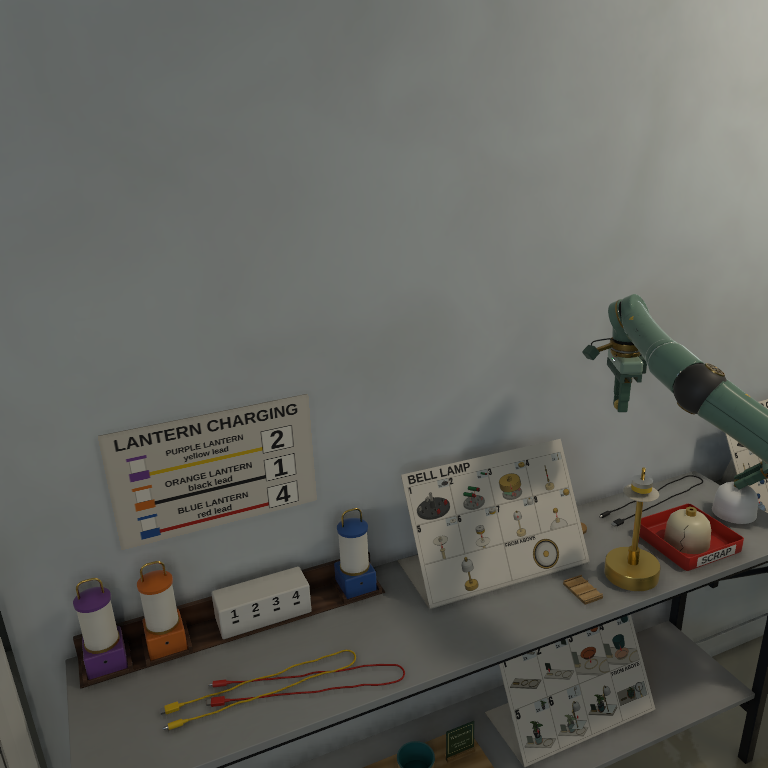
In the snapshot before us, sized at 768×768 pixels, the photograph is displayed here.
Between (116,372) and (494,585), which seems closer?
(116,372)

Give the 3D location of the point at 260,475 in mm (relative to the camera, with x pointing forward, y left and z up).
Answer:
(1560, 263, -195)

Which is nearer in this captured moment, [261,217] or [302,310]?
[261,217]

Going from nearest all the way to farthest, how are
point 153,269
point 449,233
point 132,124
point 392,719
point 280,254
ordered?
point 132,124, point 153,269, point 280,254, point 449,233, point 392,719

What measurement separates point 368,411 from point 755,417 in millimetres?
763

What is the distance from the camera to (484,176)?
153.3cm

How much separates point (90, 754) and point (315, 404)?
0.766 m

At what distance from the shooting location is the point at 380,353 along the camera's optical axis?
157.9cm

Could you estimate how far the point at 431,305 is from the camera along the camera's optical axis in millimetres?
1589

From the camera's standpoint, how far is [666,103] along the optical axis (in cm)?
165.5

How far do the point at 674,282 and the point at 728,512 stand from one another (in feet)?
1.978

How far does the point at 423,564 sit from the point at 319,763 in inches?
26.27

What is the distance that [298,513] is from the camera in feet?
5.369

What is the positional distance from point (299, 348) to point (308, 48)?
22.08 inches

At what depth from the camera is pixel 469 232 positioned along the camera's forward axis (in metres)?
1.565

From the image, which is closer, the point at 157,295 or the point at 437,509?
the point at 157,295

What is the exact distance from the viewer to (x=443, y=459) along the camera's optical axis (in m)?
1.750

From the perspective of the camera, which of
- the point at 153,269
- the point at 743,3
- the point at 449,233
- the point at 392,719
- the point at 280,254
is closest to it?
the point at 153,269

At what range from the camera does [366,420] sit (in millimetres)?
1624

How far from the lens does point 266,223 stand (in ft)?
4.532

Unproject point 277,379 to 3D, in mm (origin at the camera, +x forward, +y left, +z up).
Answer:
(1502, 218, 9)

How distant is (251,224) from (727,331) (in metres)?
1.348

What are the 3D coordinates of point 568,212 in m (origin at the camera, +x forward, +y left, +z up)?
(1.650, -0.416, 0.386)
